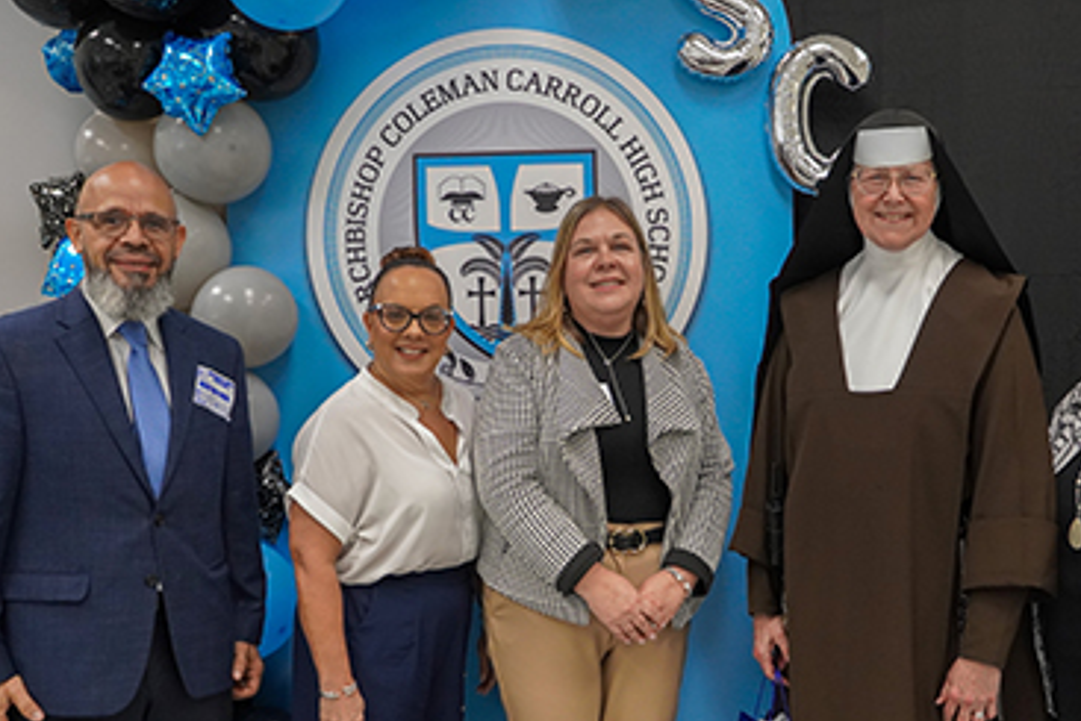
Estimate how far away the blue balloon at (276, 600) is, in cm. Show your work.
Edge pixels: (269, 543), (265, 660)
Real span ~ 28.9 cm
Span in the image = sqrt((269 - 265)**2 + (660 - 543)**2) = 117 px
Focal length ~ 1020 px
Depth = focal length * real span / span in the image = 1020 * 28.9 / 117 = 251.9 cm
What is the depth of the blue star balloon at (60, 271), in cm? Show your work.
Edge pixels: (70, 240), (43, 296)
Real span ~ 15.2 cm
Span in the image = sqrt((70 - 43)**2 + (296 - 240)**2) = 62 px
Depth = focal length * real span / span in the image = 1020 * 15.2 / 62 = 250.1 cm
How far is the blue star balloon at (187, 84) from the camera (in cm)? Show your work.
Edge pixels: (142, 87), (242, 87)
Real span ~ 24.1 cm
Span in the image = 242 - 142 = 100 px
Depth = focal length * real span / span in the image = 1020 * 24.1 / 100 = 245.8 cm
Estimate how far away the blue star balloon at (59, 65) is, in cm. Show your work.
Edge pixels: (65, 29), (70, 93)
Real span ~ 16.4 cm
Span in the image = sqrt((70 - 65)**2 + (93 - 29)**2) = 64 px
Depth = focal length * real span / span in the image = 1020 * 16.4 / 64 = 261.4 cm
